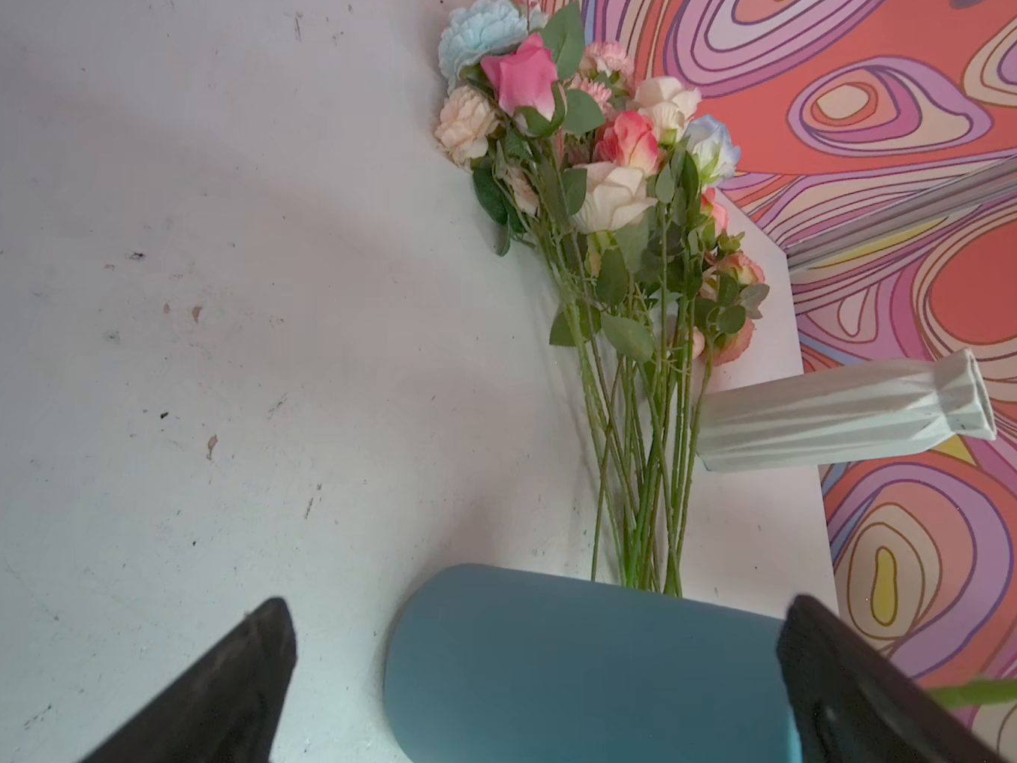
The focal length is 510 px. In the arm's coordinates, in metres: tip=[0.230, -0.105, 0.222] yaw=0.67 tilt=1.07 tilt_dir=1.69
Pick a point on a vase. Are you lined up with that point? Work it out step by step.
Vase: at (583, 680)
Where the gripper would land if it went straight down: (225, 582)
Offset right in the picture ~ 0.100 m
Offset up in the picture ~ -0.032 m
Picture right, in the arm's axes = (cos(yaw), sin(yaw)) = (cos(0.67), sin(0.67)) = (0.784, 0.621)
Picture up, in the arm's axes = (-sin(yaw), cos(yaw)) = (-0.621, 0.784)
Move = offset right * picture right + offset up * picture up = 0.100 * (0.784, 0.621) + (-0.032) * (-0.621, 0.784) = (0.098, 0.037) m
Goal = tip + move = (0.230, -0.105) + (0.098, 0.037) = (0.328, -0.068) m
Distance to move = sqrt(0.098**2 + 0.037**2) = 0.105 m
Lined up (within 0.02 m)? 0.105 >= 0.02, so no
